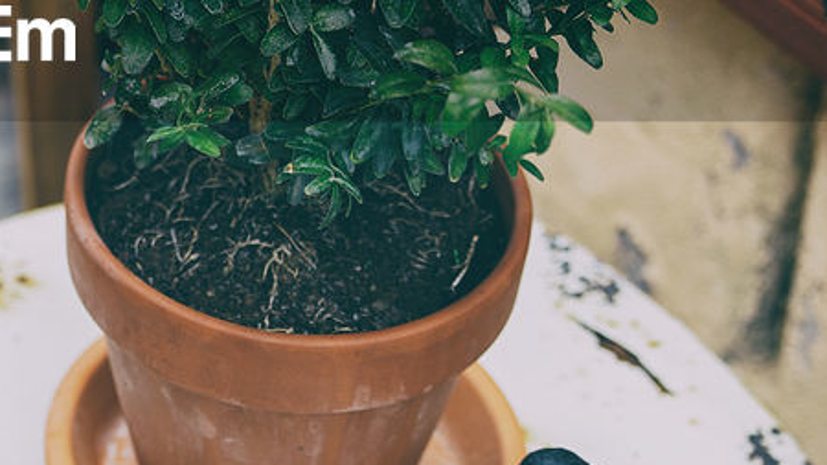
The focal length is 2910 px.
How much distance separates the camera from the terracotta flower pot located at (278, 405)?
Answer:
The depth is 89.8 cm.
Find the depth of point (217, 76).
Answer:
89.0 cm, roughly.
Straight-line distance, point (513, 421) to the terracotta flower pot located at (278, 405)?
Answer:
Straight line: 13.2 cm.
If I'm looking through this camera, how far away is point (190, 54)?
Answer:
Maybe 89.4 cm.
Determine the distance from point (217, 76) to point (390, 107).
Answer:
Roughly 5.5 cm.
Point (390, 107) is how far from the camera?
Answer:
I'd say 87.0 cm.
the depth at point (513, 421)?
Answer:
I'd say 99.8 cm.
